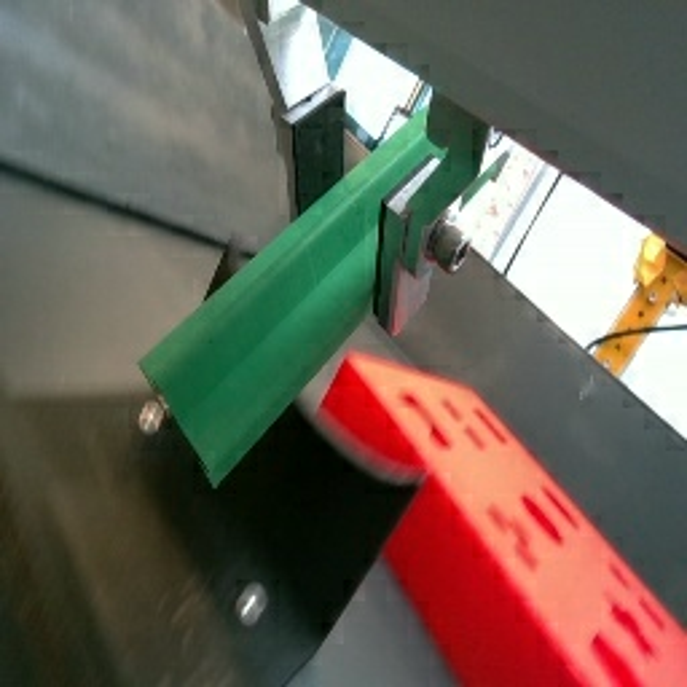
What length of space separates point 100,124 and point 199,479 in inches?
9.86

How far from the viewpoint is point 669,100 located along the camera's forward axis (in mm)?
53

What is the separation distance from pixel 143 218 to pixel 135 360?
0.163 m

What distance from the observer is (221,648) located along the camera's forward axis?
139 mm

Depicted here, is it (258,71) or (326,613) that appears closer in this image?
(326,613)

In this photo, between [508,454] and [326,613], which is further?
[508,454]

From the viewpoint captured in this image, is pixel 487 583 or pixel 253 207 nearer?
pixel 487 583

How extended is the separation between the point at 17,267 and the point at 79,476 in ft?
0.387

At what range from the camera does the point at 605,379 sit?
0.495 m

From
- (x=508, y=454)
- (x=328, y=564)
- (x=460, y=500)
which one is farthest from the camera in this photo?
(x=508, y=454)

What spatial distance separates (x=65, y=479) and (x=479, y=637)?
0.191 metres

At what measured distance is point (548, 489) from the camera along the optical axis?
0.364 metres

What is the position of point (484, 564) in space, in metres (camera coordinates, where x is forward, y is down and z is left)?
(0.208, 0.083, -0.074)

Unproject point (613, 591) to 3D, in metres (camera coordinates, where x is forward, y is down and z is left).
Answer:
(0.285, 0.128, -0.191)

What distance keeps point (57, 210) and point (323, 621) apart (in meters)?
0.259

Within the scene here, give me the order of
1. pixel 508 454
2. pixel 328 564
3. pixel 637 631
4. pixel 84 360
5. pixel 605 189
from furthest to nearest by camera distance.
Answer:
pixel 508 454, pixel 637 631, pixel 84 360, pixel 328 564, pixel 605 189

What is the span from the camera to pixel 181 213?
0.379 metres

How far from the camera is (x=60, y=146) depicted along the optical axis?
29.3 centimetres

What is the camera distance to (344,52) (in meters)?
3.292

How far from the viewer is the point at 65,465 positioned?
0.487ft

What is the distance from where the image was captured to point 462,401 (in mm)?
387

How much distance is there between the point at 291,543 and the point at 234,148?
0.365 meters

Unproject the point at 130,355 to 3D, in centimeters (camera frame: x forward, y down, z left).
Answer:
(22.4, 0.5, 11.0)
